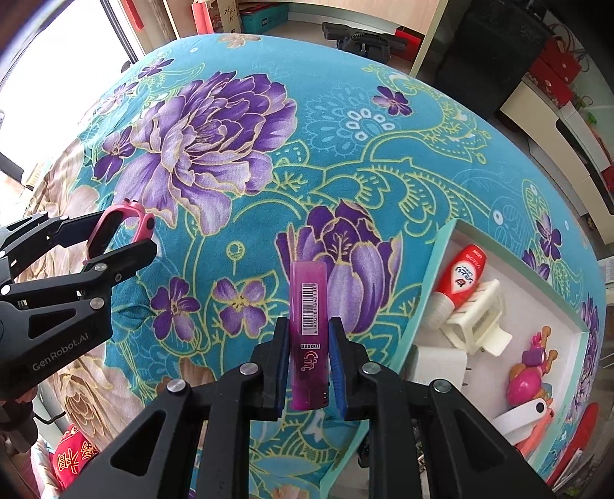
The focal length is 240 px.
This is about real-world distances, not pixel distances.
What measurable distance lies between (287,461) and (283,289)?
134 millimetres

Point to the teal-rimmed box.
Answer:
[430,276]

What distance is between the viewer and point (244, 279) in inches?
6.29

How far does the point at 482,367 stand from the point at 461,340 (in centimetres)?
4.8

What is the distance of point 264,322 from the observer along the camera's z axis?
15.4 centimetres

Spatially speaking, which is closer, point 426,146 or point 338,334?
point 338,334

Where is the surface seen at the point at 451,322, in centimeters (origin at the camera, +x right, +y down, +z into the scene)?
(10.0, 4.0, 13.6)

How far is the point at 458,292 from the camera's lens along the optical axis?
0.14m

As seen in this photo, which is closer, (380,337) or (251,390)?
(251,390)

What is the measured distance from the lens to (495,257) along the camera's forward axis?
5.90 inches

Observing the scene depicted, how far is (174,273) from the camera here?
0.516 ft

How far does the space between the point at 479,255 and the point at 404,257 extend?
0.203 ft

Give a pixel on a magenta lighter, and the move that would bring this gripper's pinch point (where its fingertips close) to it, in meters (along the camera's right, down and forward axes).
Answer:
[309,319], offset (0.001, -0.010, -0.017)

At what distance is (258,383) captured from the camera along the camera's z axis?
2.86 inches

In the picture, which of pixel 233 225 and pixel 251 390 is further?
pixel 233 225

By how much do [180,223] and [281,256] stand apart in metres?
0.09

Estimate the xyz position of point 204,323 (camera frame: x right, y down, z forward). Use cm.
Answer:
(-7.1, 4.2, 15.1)

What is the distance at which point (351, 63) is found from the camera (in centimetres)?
20.2

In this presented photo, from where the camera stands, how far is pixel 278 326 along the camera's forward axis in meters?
0.10

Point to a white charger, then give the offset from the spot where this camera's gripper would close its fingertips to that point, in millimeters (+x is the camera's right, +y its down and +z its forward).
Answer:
[441,365], offset (85, 28, -7)
